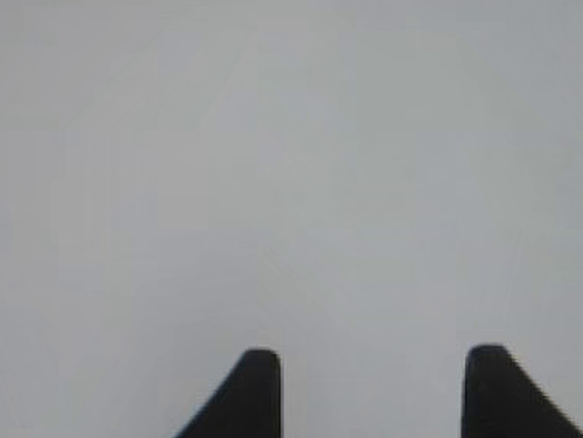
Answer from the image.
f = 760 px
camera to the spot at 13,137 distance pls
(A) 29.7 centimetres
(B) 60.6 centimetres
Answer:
B
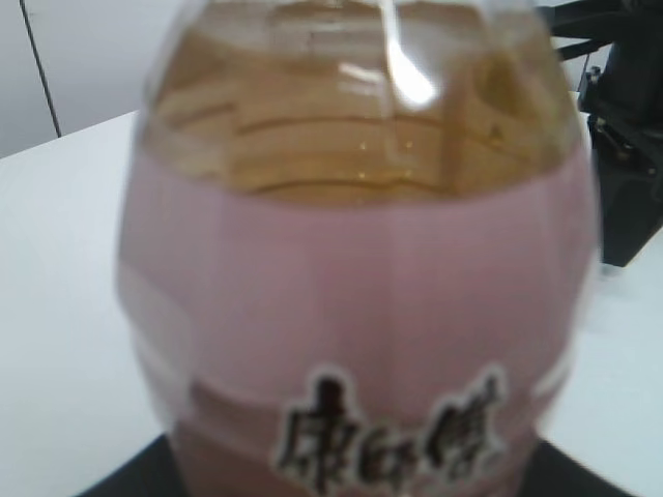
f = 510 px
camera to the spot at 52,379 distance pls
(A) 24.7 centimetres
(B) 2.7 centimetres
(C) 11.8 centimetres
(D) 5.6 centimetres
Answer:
A
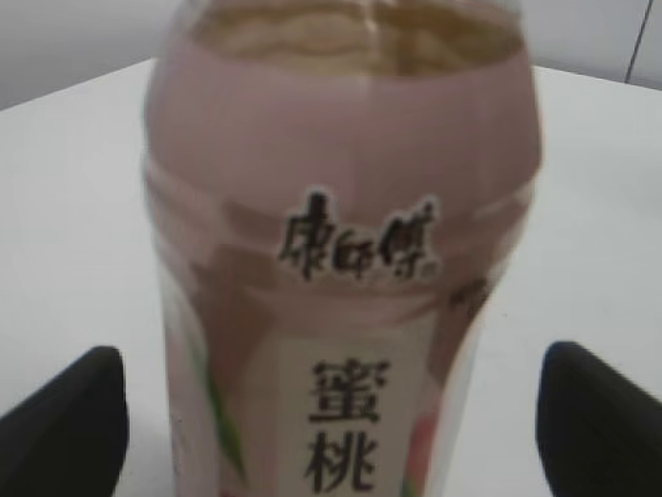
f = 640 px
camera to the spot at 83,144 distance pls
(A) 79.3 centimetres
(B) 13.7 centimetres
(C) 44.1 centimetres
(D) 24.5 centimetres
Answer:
C
